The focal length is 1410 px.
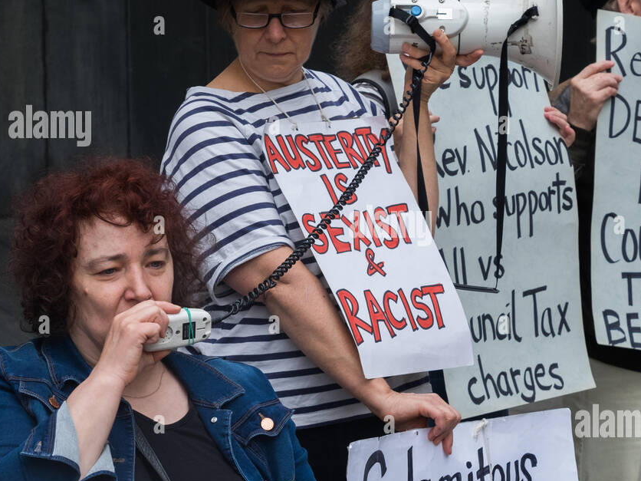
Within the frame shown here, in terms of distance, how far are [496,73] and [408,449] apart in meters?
1.24

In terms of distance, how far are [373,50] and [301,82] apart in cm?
30

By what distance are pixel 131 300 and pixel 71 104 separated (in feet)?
22.9

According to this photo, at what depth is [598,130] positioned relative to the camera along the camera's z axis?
12.9 feet

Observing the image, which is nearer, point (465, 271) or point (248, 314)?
point (248, 314)

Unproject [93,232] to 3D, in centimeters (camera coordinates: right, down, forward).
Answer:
(-41, -2, 256)

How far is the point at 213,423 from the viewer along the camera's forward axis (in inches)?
103

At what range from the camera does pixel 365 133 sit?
332 cm

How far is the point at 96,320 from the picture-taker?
2543mm

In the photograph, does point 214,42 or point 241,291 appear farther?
point 214,42

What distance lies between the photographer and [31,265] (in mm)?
2597

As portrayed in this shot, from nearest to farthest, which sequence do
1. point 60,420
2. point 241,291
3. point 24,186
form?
point 60,420 < point 241,291 < point 24,186

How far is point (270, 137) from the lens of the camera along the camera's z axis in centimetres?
315

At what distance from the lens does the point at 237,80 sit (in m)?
3.24

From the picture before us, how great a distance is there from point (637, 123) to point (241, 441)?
183 centimetres

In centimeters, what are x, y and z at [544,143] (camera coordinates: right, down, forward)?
(62, -27, 386)

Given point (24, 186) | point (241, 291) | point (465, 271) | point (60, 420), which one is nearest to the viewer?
point (60, 420)

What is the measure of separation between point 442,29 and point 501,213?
66cm

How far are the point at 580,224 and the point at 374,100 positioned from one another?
0.89m

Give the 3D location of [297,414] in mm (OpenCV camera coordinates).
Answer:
(-50, 383, 3099)

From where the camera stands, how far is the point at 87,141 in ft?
30.9

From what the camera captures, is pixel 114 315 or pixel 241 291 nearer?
pixel 114 315

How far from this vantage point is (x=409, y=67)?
331 centimetres
